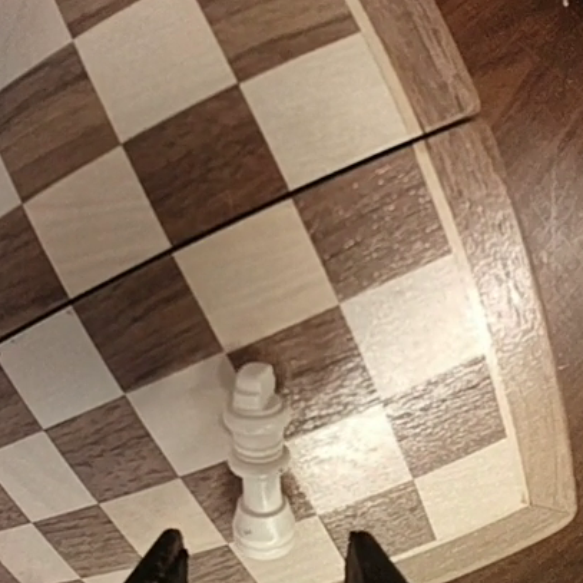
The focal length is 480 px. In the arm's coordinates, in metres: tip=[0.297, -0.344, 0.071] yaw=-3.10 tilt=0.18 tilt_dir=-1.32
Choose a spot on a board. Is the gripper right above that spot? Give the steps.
Board: pixel (149, 161)
Spot straight below the gripper: (272, 480)
Gap right in the image ~ -0.029 m
Gap up in the image ~ 0.079 m
Image right, in the arm's axes = (cos(yaw), sin(yaw)) = (cos(-3.10), sin(-3.10)) = (-0.999, -0.042)
Image up, in the arm's axes = (-sin(yaw), cos(yaw)) = (0.042, -0.999)
Move = gap right * image right + gap up * image up = -0.029 * (-0.999, -0.042) + 0.079 * (0.042, -0.999) = (0.032, -0.078) m
Goal = tip + move = (0.297, -0.344) + (0.032, -0.078) = (0.329, -0.422) m
Length of the move = sqrt(0.032**2 + (-0.078)**2) = 0.084 m
Lined up (within 0.02 m)? 0.084 >= 0.02, so no
